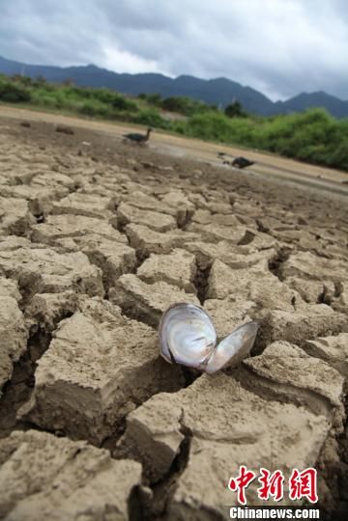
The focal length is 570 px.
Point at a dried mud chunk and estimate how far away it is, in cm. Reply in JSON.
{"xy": [220, 441], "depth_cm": 59.5}
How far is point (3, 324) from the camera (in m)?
0.716
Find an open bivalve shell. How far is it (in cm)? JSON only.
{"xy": [201, 340], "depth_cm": 70.1}
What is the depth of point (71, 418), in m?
0.628
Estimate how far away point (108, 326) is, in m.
0.769
